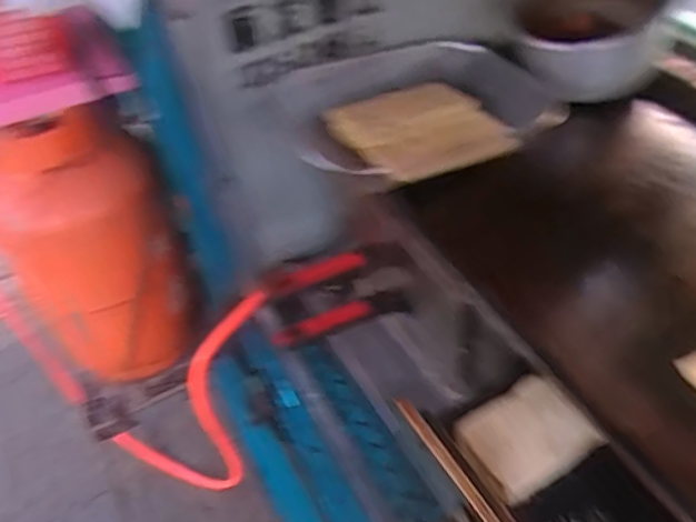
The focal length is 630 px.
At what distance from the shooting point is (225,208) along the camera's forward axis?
0.992m

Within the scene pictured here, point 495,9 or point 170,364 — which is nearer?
point 495,9

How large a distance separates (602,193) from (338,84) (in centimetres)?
42.2

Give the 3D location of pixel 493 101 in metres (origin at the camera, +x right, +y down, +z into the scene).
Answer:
(0.216, -0.238, 0.932)

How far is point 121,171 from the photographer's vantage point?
1.004 m

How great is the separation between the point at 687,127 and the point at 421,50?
0.404 meters

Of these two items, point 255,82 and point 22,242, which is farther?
point 22,242

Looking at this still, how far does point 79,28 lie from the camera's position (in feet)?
2.666

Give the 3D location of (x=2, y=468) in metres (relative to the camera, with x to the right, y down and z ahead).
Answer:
(-0.840, 0.505, 1.522)

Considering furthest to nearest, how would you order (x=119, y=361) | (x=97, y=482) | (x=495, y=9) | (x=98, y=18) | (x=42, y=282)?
(x=97, y=482), (x=119, y=361), (x=42, y=282), (x=495, y=9), (x=98, y=18)

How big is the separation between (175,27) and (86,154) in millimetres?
302

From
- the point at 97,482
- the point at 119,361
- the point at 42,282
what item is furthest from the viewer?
the point at 97,482

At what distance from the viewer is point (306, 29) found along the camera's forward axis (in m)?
0.885

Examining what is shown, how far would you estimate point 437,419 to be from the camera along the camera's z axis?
696 mm

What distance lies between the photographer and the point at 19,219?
0.998 metres

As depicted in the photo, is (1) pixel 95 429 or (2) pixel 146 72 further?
(1) pixel 95 429

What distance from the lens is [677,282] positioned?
2.352ft

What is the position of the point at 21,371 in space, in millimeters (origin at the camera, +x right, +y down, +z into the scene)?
(-888, 301, 1702)

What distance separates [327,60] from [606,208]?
45.3cm

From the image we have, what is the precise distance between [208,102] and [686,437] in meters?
0.727

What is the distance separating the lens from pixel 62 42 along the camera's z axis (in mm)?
826

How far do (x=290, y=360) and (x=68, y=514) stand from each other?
2.607ft

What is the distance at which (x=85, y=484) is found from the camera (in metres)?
1.476
